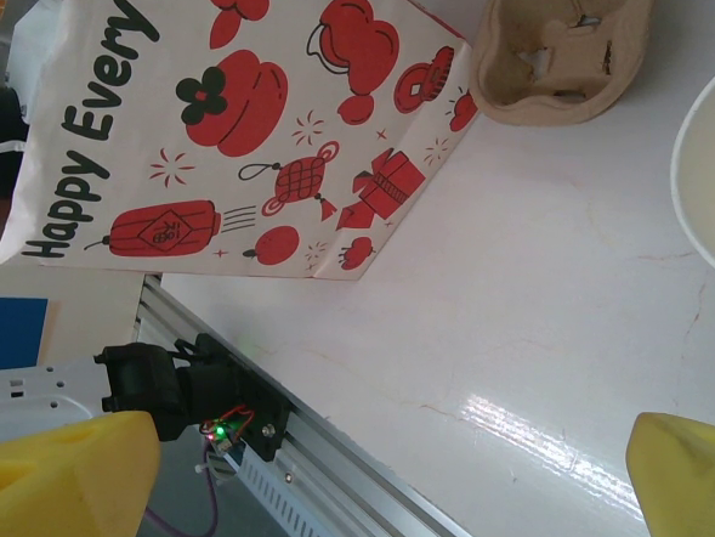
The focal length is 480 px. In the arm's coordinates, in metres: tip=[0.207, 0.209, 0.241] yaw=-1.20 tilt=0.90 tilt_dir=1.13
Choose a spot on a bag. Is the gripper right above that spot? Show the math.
Bag: at (238, 125)
Where the gripper would land: (663, 370)
Gap right in the image ≈ -0.152 m
Gap up in the image ≈ 0.128 m
Image right, in the arm's axes = (cos(yaw), sin(yaw)) = (cos(-1.20), sin(-1.20)) = (0.362, -0.932)
Image up, in the arm's axes = (-sin(yaw), cos(yaw)) = (0.932, 0.362)
Move = gap right × image right + gap up × image up = -0.152 × (0.362, -0.932) + 0.128 × (0.932, 0.362) = (0.064, 0.188) m
Goal = tip + move = (0.207, 0.209) + (0.064, 0.188) = (0.271, 0.397) m
Distance to move = √(0.064² + 0.188²) = 0.199 m
Lined up (within 0.02 m)? 0.199 ≥ 0.02, so no
